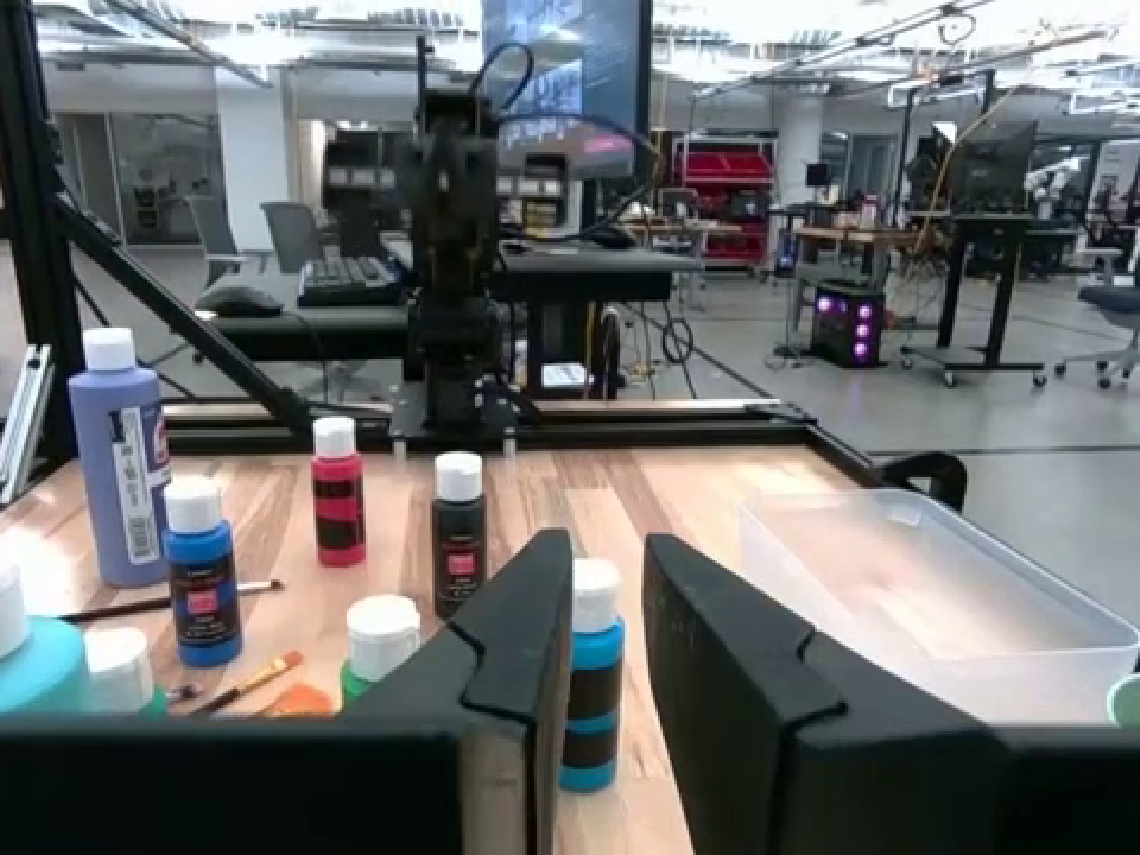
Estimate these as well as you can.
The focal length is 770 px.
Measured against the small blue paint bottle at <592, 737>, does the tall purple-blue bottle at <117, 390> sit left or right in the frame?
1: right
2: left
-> 2
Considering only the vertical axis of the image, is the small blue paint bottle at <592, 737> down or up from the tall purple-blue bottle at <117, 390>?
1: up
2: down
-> 2
